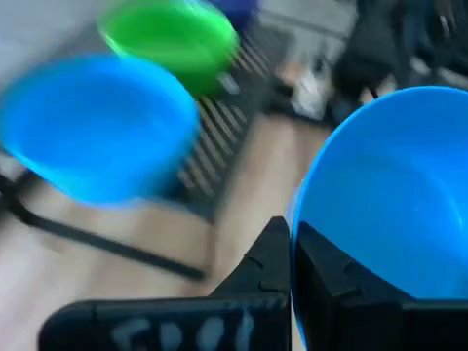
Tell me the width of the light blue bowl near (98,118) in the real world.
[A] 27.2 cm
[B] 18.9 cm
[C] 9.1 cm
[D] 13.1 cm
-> [D] 13.1 cm
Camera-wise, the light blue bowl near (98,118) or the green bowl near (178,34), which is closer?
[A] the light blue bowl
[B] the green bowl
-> [A] the light blue bowl
